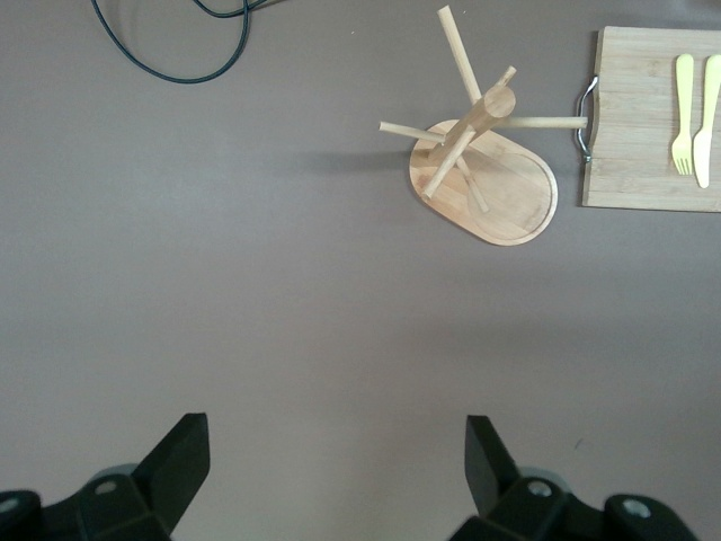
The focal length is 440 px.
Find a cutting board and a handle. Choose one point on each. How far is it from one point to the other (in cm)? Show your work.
Cutting board: at (632, 174), depth ≈ 60.4 cm
Handle: at (684, 62), depth ≈ 58.1 cm
Offset across the image ≈ 15.4 cm
Depth offset = 60.4 - 58.1 = 2.3 cm
Straight-line distance = √(offset across the image² + depth offset²) = √(15.4² + 2.3²) = 15.6 cm
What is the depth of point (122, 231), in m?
0.625
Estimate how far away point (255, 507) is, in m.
0.675
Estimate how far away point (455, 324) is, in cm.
64.4
